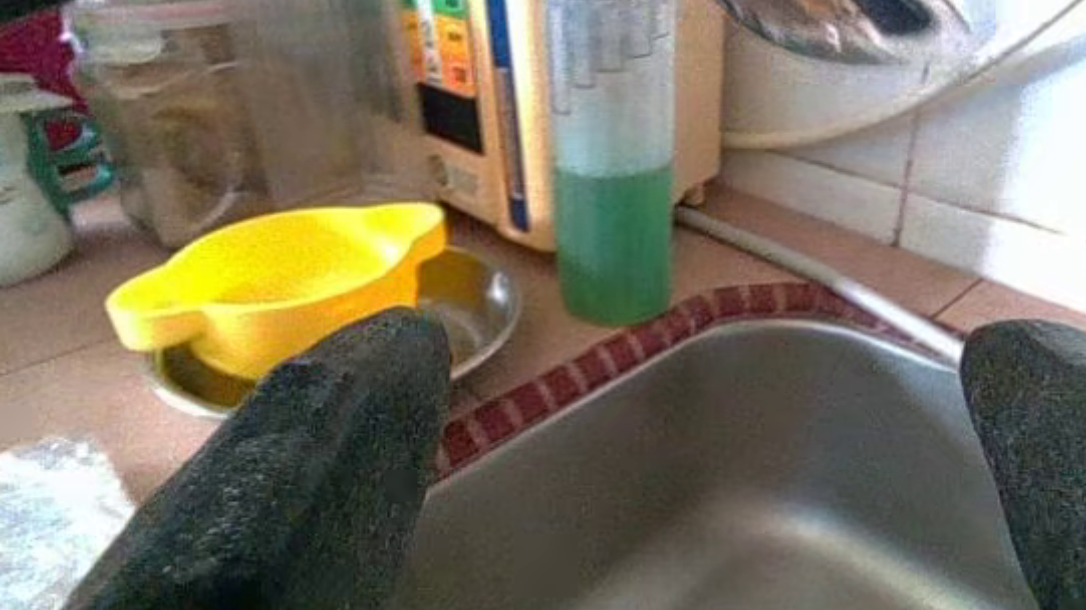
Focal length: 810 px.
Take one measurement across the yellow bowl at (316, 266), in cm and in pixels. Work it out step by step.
Physical size ≈ 14.2 cm
Opposite edges: (138, 350), (438, 210)
Size in the image = √((438 − 138)² + (350 − 210)²) = 331 px
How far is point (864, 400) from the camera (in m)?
0.424
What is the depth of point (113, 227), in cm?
52.6
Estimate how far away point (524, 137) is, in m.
0.411
